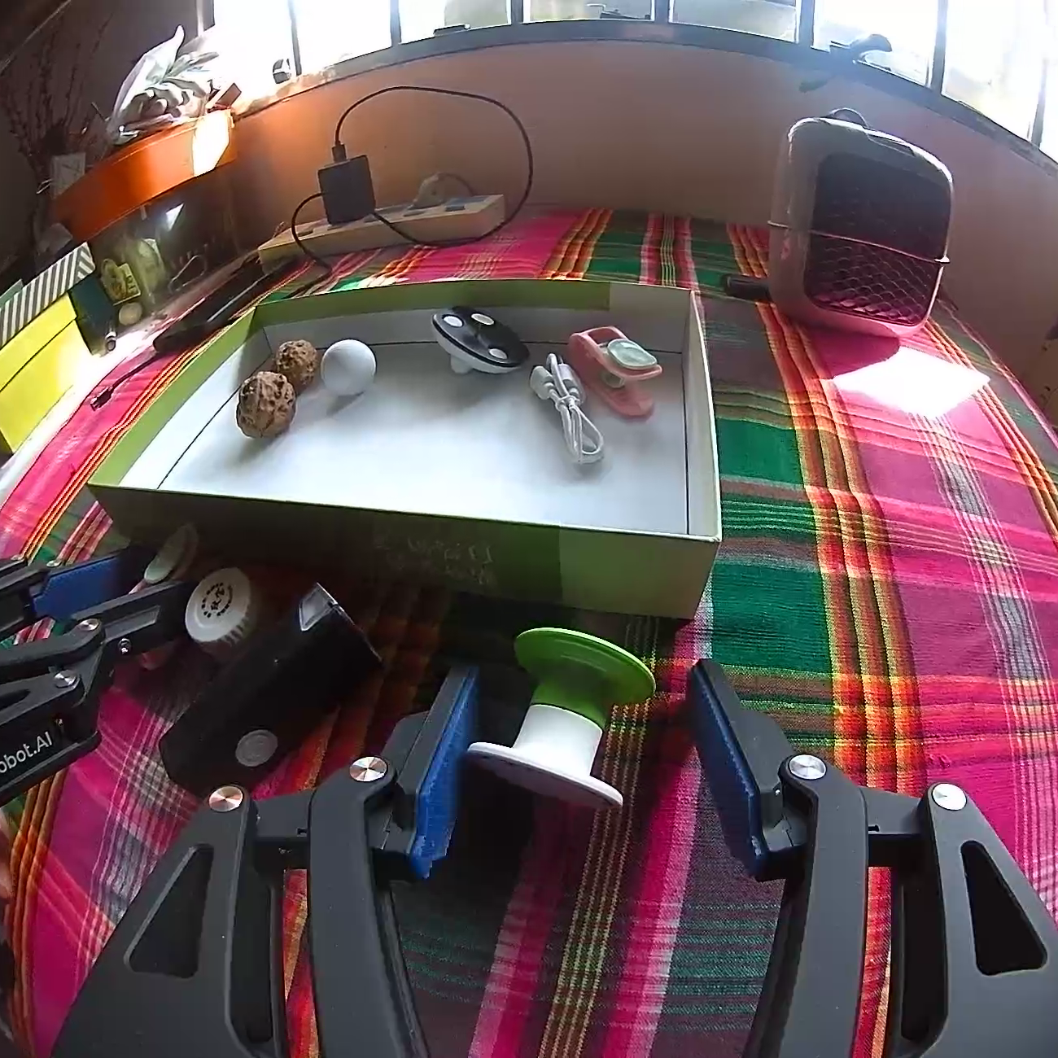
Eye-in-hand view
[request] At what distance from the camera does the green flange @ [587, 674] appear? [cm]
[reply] 10 centimetres.
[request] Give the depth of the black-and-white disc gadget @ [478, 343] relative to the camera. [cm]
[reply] 20 centimetres.
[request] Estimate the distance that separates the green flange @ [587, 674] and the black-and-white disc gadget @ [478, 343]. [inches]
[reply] 6 inches.
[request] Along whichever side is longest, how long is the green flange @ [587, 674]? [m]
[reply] 0.03 metres.
